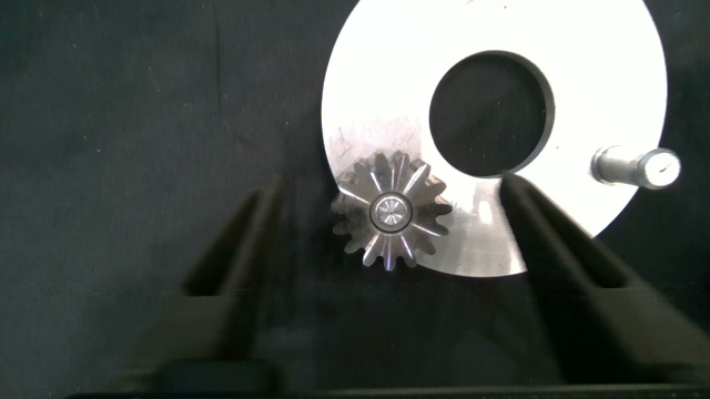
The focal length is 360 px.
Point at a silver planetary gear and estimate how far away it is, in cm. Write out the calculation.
Pixel: (391, 204)
Opposite edges: (344, 215), (450, 205)
Size in pixels = sqrt((450 - 344)**2 + (215 - 205)**2) = 106 px
True size ~ 3.5 cm
Distance from the camera = focal length * true size / size in pixels = 360 * 3.5 / 106 = 11.9 cm
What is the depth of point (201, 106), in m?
0.15
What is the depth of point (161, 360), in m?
0.06
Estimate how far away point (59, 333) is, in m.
0.18
